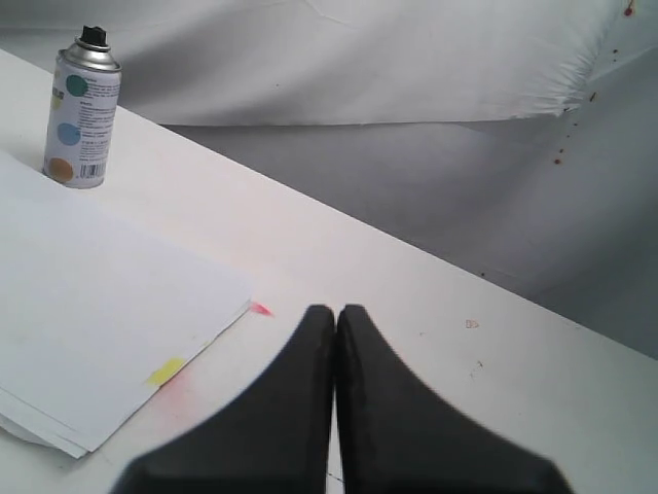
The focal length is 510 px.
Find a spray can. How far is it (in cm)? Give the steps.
Pixel: (81, 114)
Edges: (74, 188), (93, 26)
Size in the image = √((93 - 74)² + (188 - 26)²) = 163 px
Physical size ≈ 16.3 cm
Depth = focal length × physical size / size in the image = 510 × 16.3 / 163 = 51.0 cm
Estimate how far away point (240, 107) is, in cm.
102.1
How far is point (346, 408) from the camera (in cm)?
8.7
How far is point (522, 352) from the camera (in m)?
0.558
